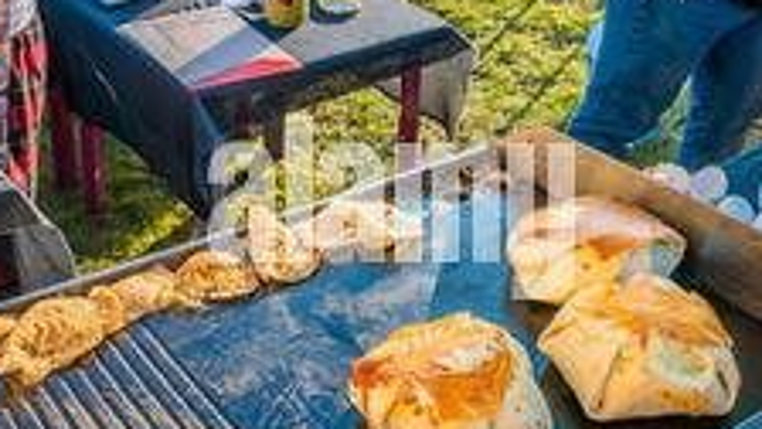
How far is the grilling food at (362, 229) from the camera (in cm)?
184.2
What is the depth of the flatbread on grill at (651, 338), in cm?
148.9
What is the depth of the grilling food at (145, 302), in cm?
166.3
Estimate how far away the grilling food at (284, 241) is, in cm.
178.7
